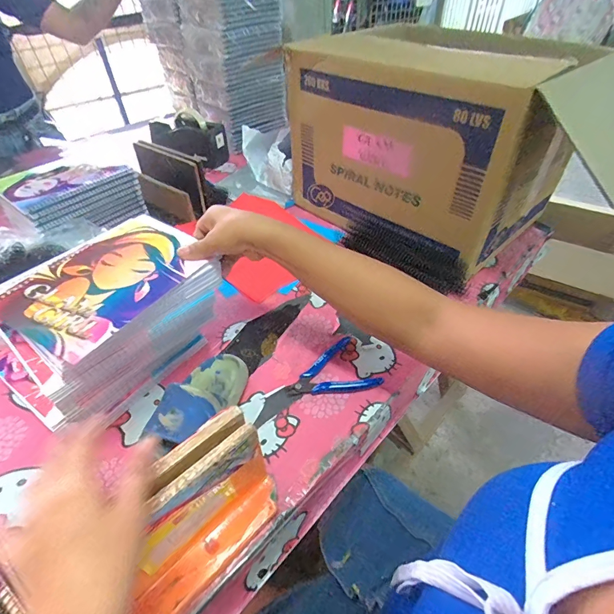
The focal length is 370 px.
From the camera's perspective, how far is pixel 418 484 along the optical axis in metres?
1.330

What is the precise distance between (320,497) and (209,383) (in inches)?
7.62

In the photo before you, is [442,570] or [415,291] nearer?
[442,570]

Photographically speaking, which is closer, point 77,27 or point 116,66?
point 77,27

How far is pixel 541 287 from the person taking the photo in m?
1.535

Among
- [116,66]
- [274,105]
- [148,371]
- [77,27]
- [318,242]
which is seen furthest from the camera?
[116,66]

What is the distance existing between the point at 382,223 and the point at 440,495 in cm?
110.0

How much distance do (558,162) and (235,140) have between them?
0.780 meters

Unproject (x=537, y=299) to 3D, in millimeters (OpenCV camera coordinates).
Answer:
(1001, -33, 1605)

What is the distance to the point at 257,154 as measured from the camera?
0.868m

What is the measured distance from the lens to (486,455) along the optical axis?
125.1 cm

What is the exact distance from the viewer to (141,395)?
47.7 cm

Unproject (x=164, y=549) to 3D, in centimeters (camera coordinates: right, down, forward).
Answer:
(-11.8, 20.1, 30.6)

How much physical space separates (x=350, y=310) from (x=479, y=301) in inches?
11.89

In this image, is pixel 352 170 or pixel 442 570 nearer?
pixel 442 570

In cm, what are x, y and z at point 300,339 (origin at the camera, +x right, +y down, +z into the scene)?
(-1.0, 4.7, 54.3)

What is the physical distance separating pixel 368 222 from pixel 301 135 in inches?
8.47

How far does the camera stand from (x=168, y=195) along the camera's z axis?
75.5 cm

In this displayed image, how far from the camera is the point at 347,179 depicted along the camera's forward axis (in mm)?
684

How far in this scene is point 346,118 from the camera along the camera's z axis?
61.1cm

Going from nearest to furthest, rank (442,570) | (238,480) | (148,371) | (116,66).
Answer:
(442,570) → (238,480) → (148,371) → (116,66)

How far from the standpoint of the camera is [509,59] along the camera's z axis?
549 mm

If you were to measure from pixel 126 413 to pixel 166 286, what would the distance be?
0.578 ft
